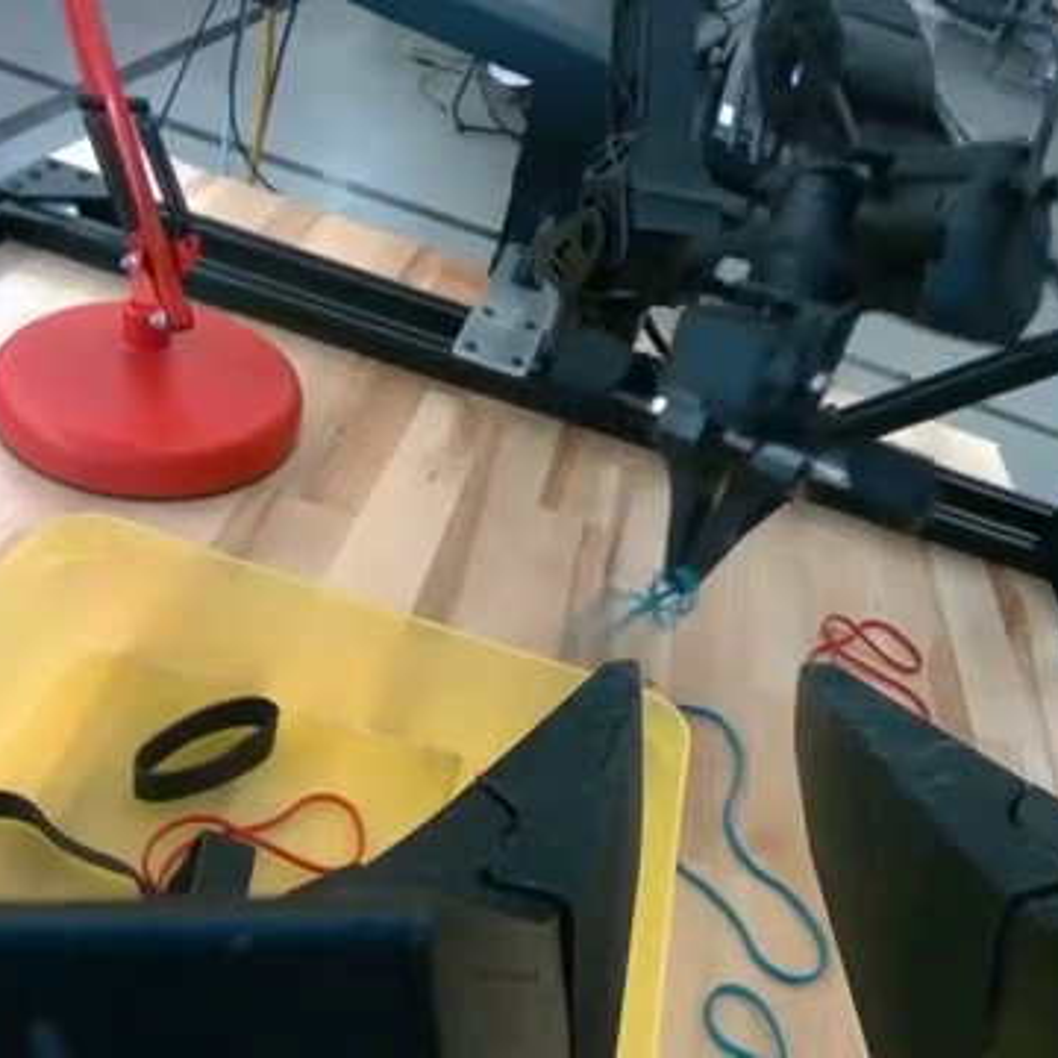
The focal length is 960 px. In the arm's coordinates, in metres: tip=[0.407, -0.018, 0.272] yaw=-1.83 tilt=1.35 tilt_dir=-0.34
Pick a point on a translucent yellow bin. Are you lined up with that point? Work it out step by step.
Translucent yellow bin: at (121, 627)
Spot straight below the gripper: below the picture
Offset right in the picture ≈ -0.152 m
Offset up in the picture ≈ 0.216 m
Picture right, in the arm's axes = (cos(yaw), sin(yaw)) = (cos(-1.83), sin(-1.83)) = (-0.256, -0.967)
Picture up, in the arm's axes = (-sin(yaw), cos(yaw)) = (0.967, -0.256)
Move = offset right · picture right + offset up · picture up = -0.152 · (-0.256, -0.967) + 0.216 · (0.967, -0.256) = (0.248, 0.092) m
Goal = tip + move = (0.407, -0.018) + (0.248, 0.092) = (0.655, 0.074) m
Distance to move = √(0.248² + 0.092²) = 0.265 m
Lined up (within 0.02 m)? 0.265 ≥ 0.02, so no
